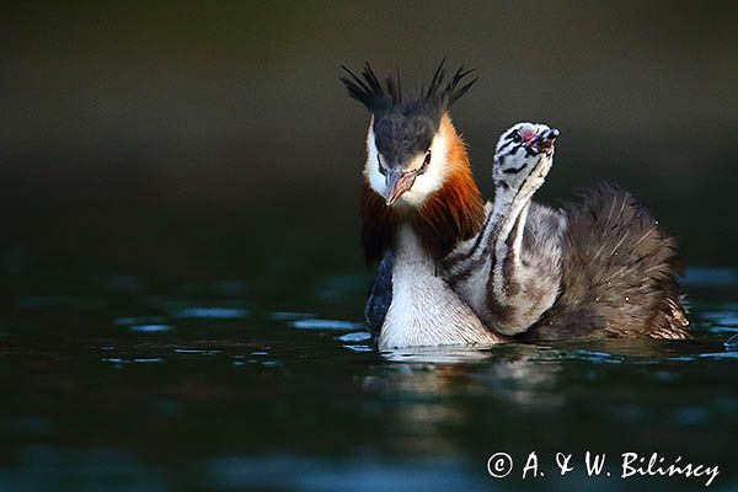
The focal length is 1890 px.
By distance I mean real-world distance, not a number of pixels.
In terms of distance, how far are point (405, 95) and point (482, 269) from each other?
1.18 meters

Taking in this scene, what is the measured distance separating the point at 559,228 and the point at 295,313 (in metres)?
2.15

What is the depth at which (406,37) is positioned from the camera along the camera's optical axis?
28.3 meters

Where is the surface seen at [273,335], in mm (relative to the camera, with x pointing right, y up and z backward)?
(-598, -559, -11844)

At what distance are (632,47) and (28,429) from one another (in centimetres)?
2127

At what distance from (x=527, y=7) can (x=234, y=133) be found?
219 inches

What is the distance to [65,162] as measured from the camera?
23500mm

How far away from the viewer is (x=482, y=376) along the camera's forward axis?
983 centimetres

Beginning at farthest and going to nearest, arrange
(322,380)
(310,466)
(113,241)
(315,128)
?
(315,128) > (113,241) > (322,380) > (310,466)

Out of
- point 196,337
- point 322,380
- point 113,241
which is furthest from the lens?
point 113,241

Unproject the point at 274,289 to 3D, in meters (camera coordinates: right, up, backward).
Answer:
(-0.71, -0.33, -14.23)

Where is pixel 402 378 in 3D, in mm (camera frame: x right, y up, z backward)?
(176, -690, -9852)

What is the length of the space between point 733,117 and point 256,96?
7.11 meters

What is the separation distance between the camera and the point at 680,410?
881cm

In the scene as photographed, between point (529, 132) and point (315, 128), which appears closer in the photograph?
point (529, 132)

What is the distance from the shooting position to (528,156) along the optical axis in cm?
1080

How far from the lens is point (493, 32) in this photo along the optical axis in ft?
93.3

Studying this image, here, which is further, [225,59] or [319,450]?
[225,59]

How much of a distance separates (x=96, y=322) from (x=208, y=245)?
14.4ft

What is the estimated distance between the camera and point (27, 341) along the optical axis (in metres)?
11.4

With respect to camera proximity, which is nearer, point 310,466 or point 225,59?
point 310,466

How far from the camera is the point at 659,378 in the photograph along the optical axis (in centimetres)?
970

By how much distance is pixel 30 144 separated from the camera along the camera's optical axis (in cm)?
2480
